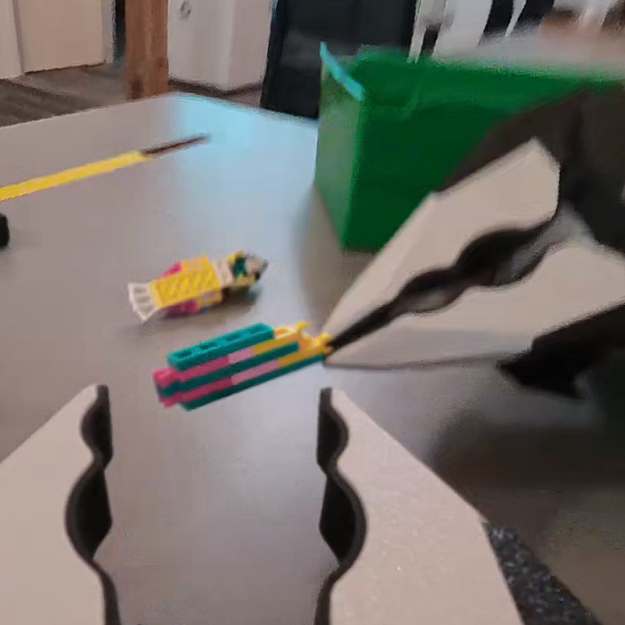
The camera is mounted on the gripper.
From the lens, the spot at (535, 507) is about 10.1 inches away.
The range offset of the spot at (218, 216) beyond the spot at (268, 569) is 12.2 inches.
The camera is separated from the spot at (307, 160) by 27.0 inches.
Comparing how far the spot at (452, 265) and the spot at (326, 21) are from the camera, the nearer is the spot at (452, 265).
